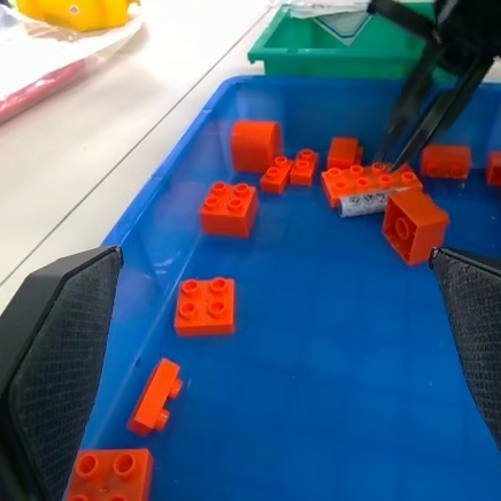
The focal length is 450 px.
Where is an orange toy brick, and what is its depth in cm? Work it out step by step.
Location: (149, 415)
Endpoints: (141, 434), (176, 364)
Size in pixels = √((176 - 141)² + (434 - 364)²) = 78 px
Real size ≈ 3.3 cm
Distance from the camera = focal length · real size / size in pixels = 450 · 3.3 / 78 = 19.0 cm
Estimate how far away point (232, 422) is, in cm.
20.2
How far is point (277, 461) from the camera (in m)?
0.19
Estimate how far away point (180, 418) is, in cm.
20.5
